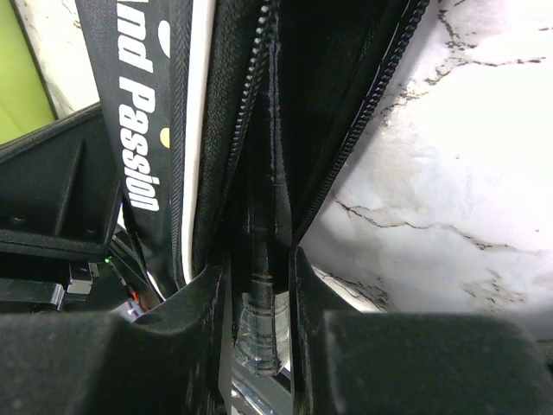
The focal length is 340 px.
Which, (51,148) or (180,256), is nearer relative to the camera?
(180,256)

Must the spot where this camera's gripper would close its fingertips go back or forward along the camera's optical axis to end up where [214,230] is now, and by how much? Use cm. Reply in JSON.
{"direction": "back", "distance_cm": 3.5}

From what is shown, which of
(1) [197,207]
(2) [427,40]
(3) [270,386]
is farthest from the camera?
(3) [270,386]

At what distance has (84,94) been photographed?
239 mm

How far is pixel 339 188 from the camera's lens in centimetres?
12.0

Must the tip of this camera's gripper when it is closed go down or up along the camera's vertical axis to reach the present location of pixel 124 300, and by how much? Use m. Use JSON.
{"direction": "down", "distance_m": 0.083}

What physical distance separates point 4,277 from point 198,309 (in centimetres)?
12.6

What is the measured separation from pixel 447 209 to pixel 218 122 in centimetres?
6.8

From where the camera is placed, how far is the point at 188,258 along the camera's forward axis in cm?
12.3

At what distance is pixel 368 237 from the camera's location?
0.121 m

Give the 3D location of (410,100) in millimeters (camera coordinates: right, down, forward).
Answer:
(35, -29, 89)

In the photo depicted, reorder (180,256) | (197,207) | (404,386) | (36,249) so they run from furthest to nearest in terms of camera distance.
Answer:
(36,249) → (180,256) → (197,207) → (404,386)

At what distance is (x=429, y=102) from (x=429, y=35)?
0.051 feet

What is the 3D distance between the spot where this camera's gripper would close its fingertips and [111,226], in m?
0.083

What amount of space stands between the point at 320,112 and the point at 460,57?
3.7 centimetres

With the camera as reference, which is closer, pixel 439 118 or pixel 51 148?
pixel 439 118

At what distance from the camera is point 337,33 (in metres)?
0.085

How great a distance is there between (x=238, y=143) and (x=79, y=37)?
6.96 inches

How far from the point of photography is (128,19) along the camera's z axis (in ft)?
0.305

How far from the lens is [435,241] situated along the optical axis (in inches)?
4.09

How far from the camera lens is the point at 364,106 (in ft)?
0.311

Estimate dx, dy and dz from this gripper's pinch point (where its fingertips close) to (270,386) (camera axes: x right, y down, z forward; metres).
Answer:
(-0.001, 0.115, 0.109)

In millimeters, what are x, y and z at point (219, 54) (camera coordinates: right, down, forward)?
(-13, -34, 73)

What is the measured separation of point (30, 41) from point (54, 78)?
3.3 cm

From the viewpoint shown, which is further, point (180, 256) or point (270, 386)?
point (270, 386)

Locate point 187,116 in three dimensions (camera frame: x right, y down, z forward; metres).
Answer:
(-0.023, -0.023, 0.085)

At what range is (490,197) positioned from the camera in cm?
8.7
